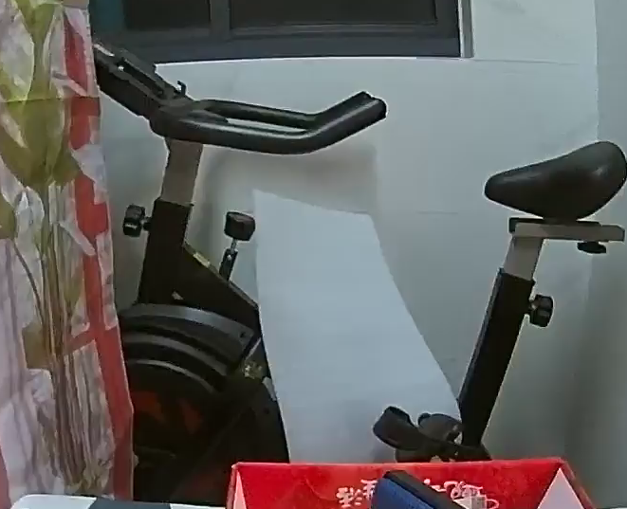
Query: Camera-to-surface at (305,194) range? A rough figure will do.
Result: 137 cm
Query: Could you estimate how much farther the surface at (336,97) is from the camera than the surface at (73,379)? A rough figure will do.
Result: 46 cm
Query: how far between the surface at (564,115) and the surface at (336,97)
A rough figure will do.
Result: 45 cm
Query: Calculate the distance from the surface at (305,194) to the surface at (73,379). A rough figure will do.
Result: 64 cm
